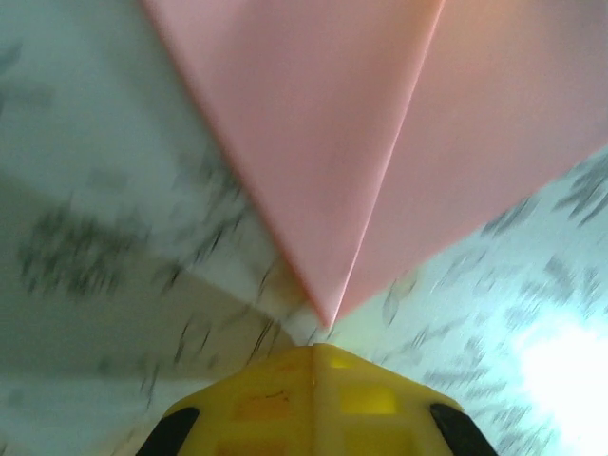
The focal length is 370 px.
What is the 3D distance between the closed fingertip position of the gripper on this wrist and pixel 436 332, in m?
0.038

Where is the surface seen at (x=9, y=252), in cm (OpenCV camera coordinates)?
(-5.3, 0.4, 6.5)

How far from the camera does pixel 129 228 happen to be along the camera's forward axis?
0.070 meters

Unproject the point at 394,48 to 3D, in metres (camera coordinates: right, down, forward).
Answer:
(0.018, -0.037, 0.076)

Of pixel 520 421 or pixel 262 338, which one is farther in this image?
pixel 520 421

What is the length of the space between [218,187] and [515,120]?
0.074 m

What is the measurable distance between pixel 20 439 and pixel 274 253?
65mm

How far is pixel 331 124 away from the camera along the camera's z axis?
0.076 metres

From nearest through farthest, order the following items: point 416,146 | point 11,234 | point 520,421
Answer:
point 11,234 < point 416,146 < point 520,421

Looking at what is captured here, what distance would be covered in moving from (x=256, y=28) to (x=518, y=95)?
65 mm

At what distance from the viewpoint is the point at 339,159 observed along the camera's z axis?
79 mm

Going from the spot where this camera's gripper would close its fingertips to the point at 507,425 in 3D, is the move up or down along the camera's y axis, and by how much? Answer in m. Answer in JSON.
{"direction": "down", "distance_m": 0.038}

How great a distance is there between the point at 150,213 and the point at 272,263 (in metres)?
0.027

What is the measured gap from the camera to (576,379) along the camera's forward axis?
0.458 feet

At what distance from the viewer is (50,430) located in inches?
3.08

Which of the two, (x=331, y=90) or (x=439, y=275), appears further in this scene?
(x=439, y=275)

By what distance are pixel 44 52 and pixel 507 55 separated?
93 millimetres

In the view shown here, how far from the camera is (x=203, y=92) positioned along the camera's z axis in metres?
0.067

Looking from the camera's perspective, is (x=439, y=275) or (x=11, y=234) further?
(x=439, y=275)

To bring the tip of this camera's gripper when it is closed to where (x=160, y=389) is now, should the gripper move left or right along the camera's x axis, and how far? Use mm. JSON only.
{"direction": "left", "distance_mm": 35}

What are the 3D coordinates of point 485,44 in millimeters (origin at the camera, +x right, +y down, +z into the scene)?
(40, -41, 82)

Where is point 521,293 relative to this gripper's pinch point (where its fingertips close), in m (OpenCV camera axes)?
(0.064, -0.015, 0.019)

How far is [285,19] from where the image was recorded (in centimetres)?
6.7

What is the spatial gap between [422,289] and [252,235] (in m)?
0.049

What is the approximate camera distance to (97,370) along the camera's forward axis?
7.7 cm

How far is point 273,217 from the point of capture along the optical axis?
7.9 cm

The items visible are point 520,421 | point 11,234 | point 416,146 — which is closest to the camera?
point 11,234
